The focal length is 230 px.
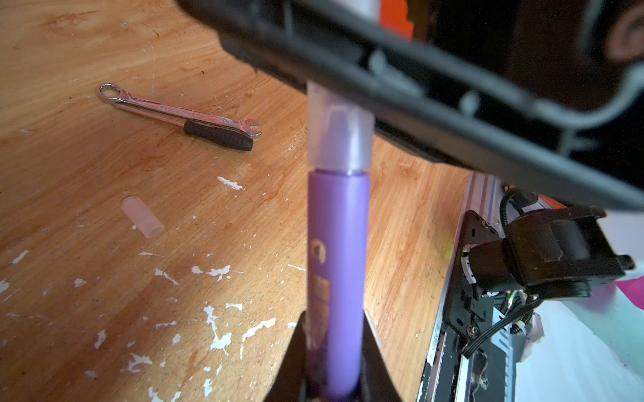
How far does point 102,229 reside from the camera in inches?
7.73

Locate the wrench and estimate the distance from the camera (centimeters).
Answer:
(174, 112), 26.3 centimeters

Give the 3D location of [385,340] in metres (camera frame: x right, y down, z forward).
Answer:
(0.065, 0.153, 0.251)

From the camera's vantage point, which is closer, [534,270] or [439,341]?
[534,270]

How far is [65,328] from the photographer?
165mm

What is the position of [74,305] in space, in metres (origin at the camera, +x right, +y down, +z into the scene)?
(-0.192, 0.080, 0.171)

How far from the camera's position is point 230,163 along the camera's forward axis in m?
0.267

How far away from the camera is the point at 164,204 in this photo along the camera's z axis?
0.730 feet

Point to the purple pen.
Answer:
(337, 264)

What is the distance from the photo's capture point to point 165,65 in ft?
0.946

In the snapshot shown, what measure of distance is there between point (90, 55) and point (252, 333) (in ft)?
1.105

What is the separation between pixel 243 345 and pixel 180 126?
0.743ft

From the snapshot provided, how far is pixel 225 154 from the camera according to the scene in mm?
269

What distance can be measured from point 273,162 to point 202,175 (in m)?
0.082

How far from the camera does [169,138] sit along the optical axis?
9.90 inches

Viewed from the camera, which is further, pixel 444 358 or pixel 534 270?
pixel 444 358

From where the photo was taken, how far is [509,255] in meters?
0.283

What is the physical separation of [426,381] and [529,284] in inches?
6.02

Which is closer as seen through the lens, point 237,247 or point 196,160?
point 237,247

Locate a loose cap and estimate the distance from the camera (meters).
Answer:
[142, 216], 0.201 meters
